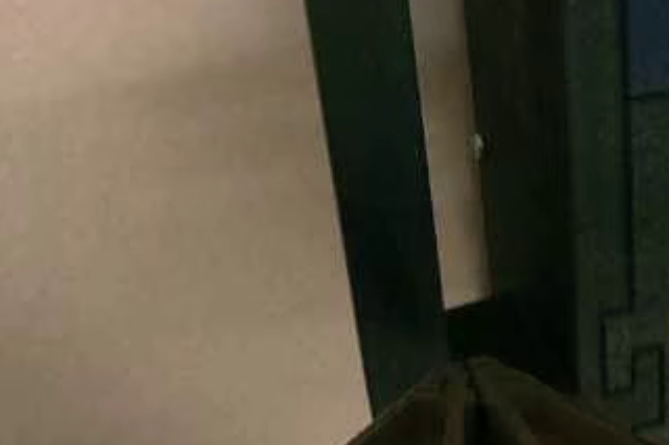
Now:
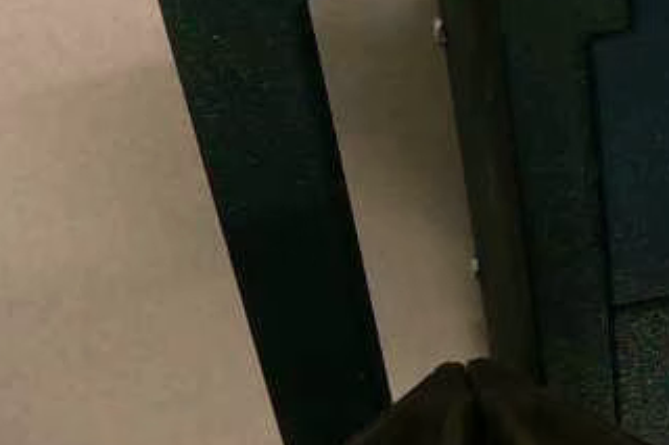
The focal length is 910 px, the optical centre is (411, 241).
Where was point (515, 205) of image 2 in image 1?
out of view
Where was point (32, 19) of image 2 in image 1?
out of view
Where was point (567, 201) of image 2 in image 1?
out of view
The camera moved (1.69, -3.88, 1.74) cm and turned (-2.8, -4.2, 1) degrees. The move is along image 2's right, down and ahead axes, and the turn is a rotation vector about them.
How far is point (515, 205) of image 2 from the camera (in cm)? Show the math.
Match in image 1: out of view, so can't triangulate
Depth by eye ≈ 11.4 cm
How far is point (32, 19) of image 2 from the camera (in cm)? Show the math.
Match in image 1: out of view, so can't triangulate
Depth by eye ≈ 18.8 cm
